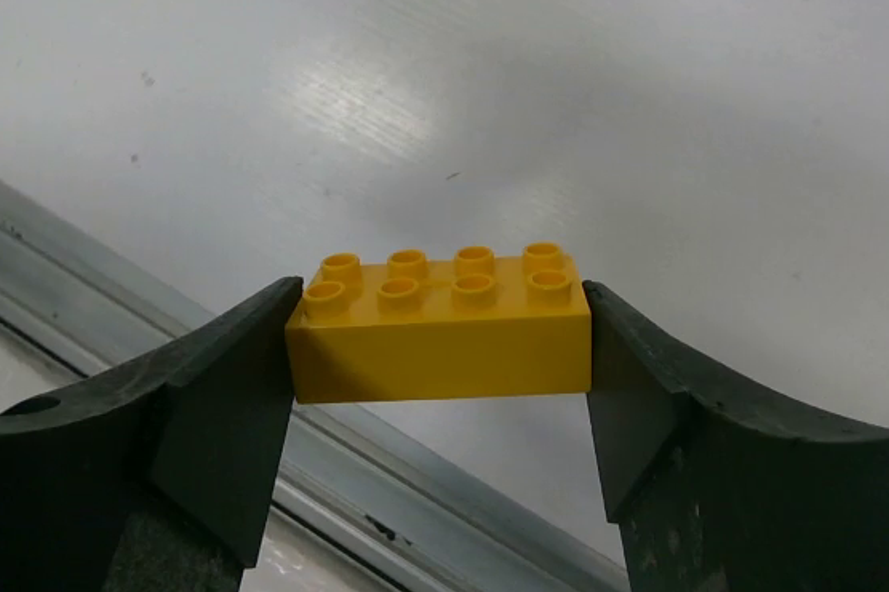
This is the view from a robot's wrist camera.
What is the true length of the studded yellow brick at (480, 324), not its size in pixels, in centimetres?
6.0
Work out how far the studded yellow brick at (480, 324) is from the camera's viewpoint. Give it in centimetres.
12.1
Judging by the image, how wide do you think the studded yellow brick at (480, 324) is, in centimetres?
3.1
